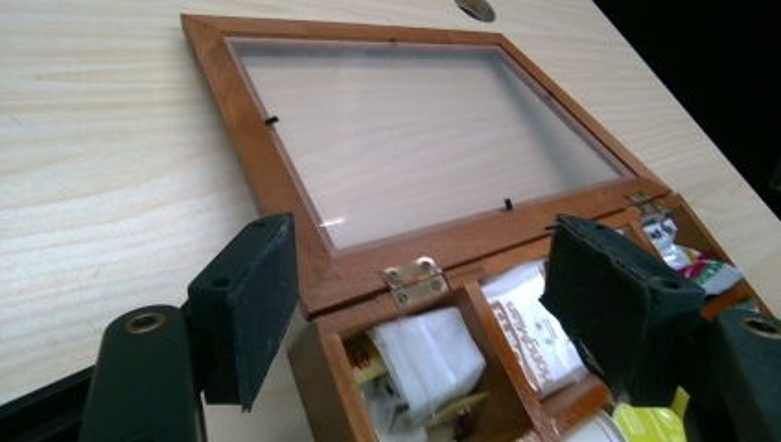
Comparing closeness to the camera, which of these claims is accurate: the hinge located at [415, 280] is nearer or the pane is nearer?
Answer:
The hinge is nearer
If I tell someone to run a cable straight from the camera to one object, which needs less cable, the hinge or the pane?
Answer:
The hinge
